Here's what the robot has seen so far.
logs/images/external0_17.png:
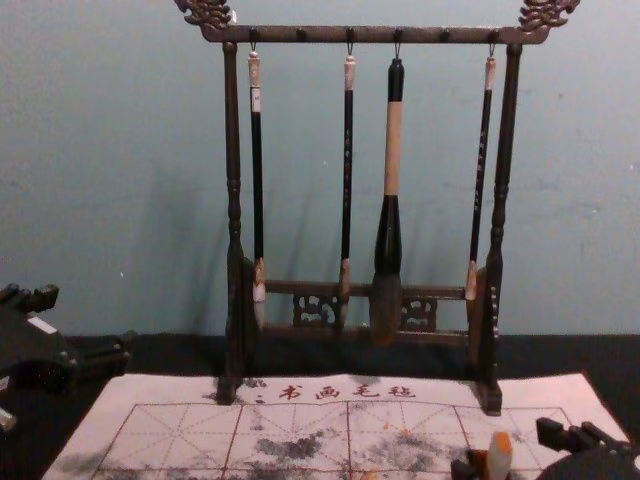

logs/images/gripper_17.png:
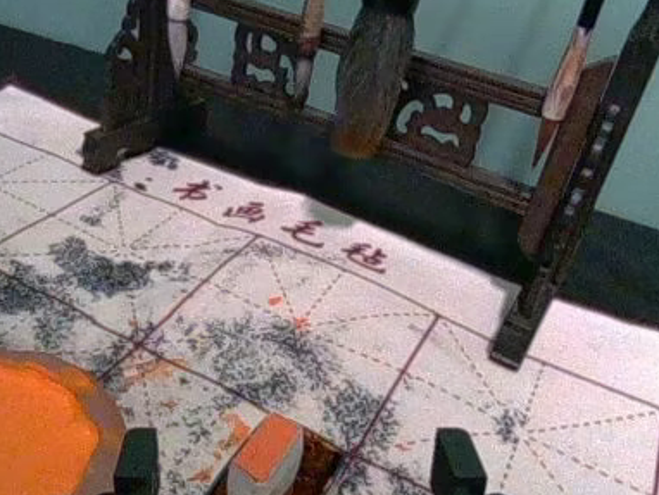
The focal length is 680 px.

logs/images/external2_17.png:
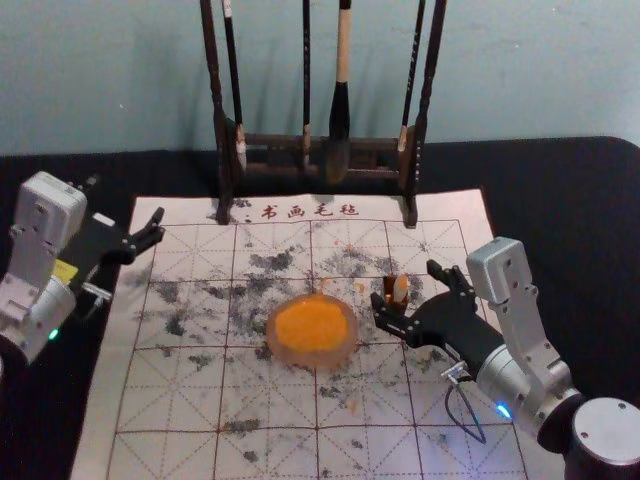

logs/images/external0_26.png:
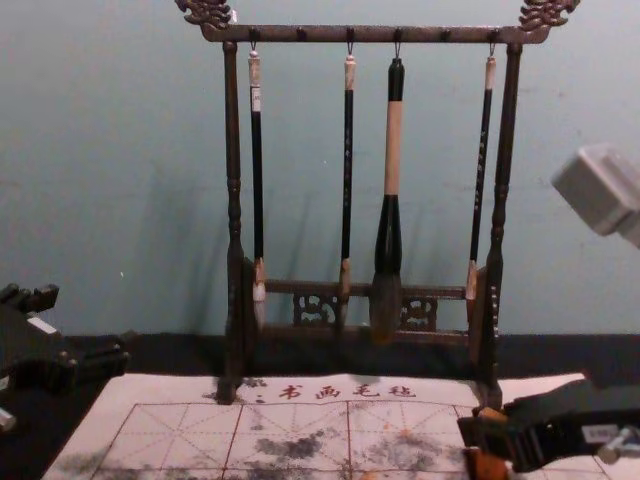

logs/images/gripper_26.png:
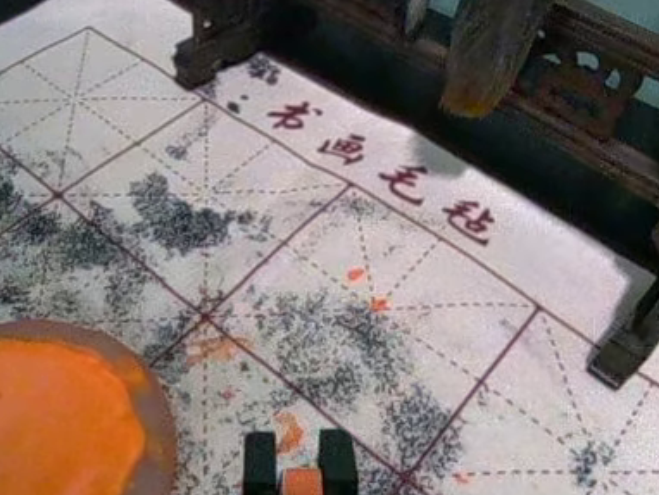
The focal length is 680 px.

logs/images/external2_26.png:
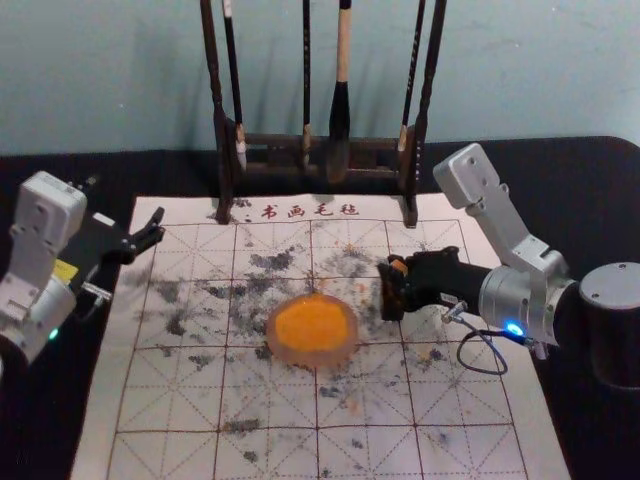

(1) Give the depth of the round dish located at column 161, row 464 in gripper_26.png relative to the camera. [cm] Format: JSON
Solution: {"answer_cm": 22.4}
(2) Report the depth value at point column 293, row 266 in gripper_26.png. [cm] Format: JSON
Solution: {"answer_cm": 29.5}
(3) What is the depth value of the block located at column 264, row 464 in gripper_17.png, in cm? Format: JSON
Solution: {"answer_cm": 15.4}
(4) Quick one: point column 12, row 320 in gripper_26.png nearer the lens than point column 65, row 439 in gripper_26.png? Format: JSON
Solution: {"answer": false}
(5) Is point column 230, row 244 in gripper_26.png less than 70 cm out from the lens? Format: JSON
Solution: {"answer": true}
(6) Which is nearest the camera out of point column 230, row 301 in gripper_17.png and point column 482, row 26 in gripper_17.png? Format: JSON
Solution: {"answer": "point column 230, row 301 in gripper_17.png"}
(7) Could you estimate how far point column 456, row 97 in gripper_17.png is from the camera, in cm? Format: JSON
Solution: {"answer_cm": 31.8}
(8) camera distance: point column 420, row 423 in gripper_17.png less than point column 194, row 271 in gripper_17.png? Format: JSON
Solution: {"answer": true}
